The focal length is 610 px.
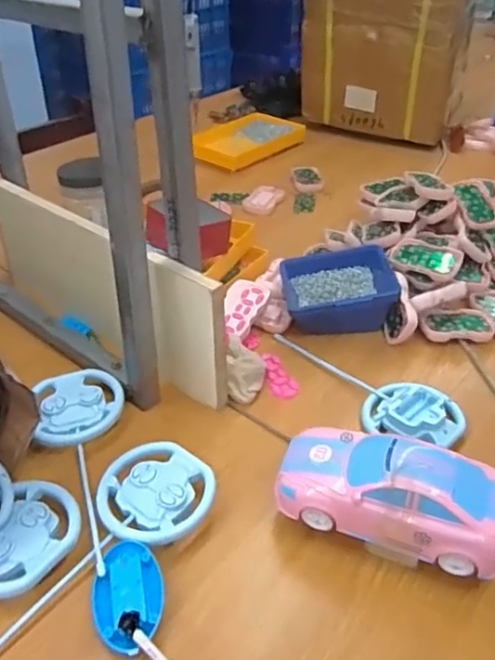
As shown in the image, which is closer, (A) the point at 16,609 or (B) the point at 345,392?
(A) the point at 16,609

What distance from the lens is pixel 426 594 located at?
519mm

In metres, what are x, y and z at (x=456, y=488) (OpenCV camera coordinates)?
(0.165, 0.124, 0.498)

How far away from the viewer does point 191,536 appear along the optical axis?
1.835 ft

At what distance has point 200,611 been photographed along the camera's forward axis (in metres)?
0.510

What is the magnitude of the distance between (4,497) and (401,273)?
1.678ft

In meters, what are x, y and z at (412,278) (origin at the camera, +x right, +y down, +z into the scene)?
(0.213, -0.066, 0.781)

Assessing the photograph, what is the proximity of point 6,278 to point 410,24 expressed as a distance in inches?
33.64

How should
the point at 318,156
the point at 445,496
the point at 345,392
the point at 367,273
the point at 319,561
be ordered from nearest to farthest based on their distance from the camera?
1. the point at 445,496
2. the point at 319,561
3. the point at 345,392
4. the point at 367,273
5. the point at 318,156

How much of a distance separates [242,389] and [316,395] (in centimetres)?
8.7

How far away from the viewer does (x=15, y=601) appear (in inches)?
19.94

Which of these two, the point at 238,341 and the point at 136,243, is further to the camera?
the point at 238,341

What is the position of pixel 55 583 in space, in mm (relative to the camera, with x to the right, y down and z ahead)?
(-152, 199, 513)

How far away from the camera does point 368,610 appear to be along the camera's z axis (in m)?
0.512

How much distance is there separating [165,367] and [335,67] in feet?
2.742

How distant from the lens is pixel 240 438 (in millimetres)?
646

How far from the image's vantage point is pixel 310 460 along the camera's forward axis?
540 mm

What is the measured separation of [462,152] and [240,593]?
102.0 centimetres

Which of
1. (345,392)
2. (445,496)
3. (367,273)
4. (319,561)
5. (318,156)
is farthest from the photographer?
(318,156)

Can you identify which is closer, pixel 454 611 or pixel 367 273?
pixel 454 611

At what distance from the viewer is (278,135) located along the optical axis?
4.168ft

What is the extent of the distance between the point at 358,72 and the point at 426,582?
100.8 centimetres

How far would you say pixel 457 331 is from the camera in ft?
2.459
